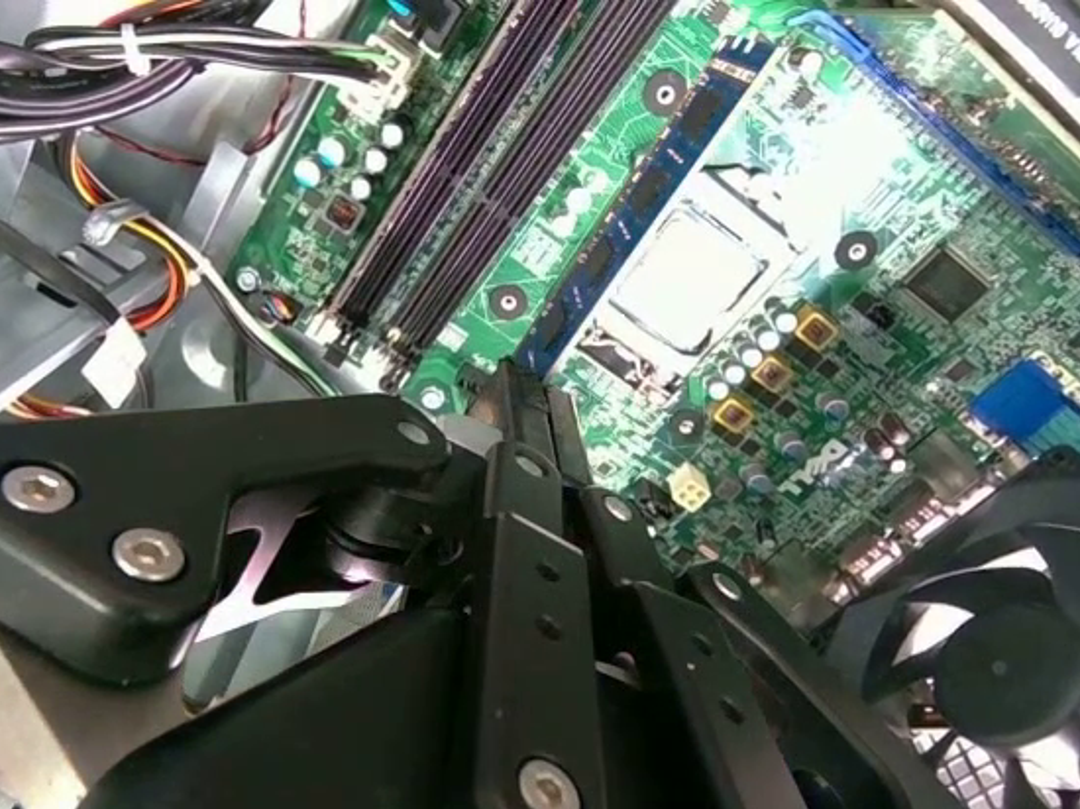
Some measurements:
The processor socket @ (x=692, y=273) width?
Looks like 39 mm.
